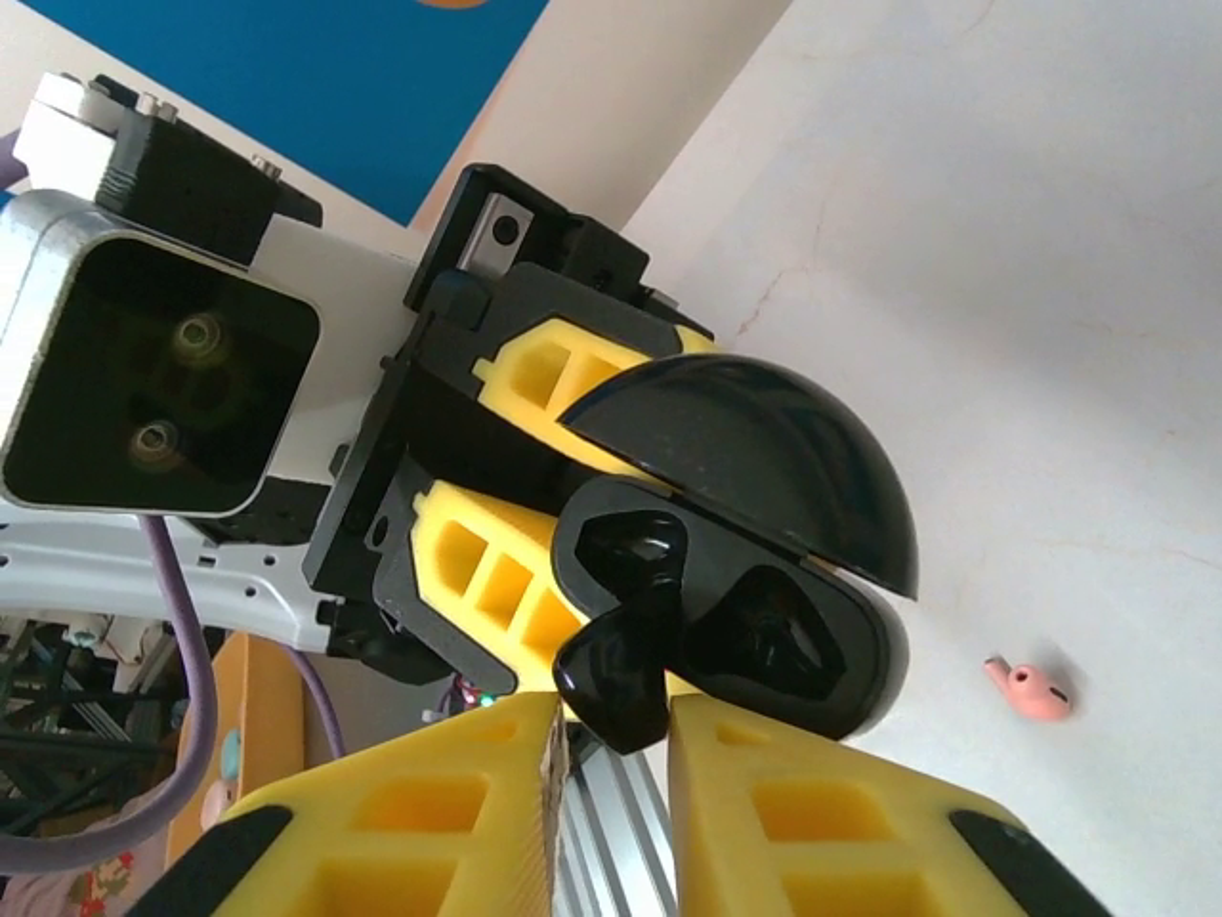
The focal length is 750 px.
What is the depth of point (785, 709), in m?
0.091
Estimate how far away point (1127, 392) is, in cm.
28.8
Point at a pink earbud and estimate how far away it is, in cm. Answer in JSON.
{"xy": [1028, 688], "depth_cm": 26.4}
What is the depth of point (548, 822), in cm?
7.7
